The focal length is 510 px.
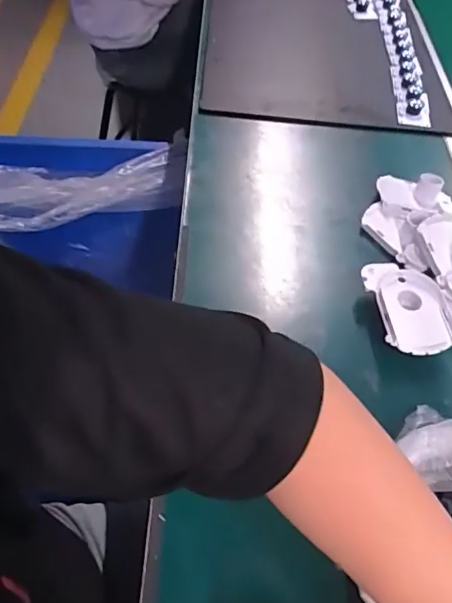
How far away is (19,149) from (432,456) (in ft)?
2.532

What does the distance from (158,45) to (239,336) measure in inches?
38.27

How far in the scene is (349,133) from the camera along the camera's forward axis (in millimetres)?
705

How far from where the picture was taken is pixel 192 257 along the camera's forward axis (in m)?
0.555

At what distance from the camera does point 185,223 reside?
0.573 metres

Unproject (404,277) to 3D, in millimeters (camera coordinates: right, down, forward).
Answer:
(176, -23, 513)

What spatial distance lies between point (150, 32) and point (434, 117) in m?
0.681

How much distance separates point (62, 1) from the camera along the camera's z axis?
6.026 feet

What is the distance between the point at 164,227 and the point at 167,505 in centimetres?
56.8

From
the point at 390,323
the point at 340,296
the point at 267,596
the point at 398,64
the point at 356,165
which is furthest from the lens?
the point at 398,64

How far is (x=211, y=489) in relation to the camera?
0.909 ft

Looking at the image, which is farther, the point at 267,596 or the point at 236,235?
the point at 236,235

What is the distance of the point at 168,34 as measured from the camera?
1.073 m

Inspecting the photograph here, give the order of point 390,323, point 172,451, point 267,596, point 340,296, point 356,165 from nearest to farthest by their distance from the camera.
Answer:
point 172,451, point 267,596, point 390,323, point 340,296, point 356,165

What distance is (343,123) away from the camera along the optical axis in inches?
28.60

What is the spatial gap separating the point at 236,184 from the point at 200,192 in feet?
0.156

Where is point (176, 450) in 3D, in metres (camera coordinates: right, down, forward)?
(-0.023, 0.069, 0.234)

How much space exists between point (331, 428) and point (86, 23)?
3.778ft

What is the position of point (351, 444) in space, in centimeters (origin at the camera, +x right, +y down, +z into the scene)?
(6.5, 7.4, 26.5)

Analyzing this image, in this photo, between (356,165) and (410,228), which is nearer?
(410,228)

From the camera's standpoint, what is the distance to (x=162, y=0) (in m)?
1.039

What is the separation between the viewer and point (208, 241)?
565 millimetres

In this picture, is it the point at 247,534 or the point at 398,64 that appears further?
the point at 398,64
